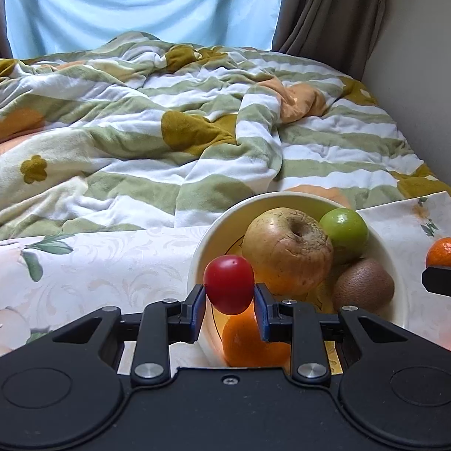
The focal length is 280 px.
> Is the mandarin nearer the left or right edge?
right
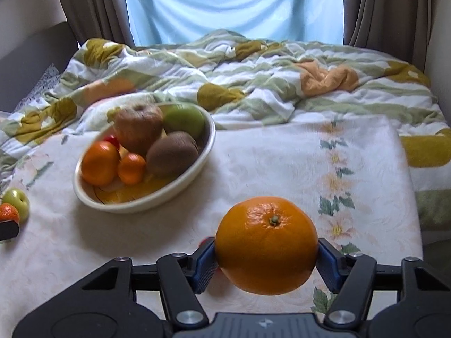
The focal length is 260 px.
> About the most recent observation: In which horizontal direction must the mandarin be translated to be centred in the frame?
right
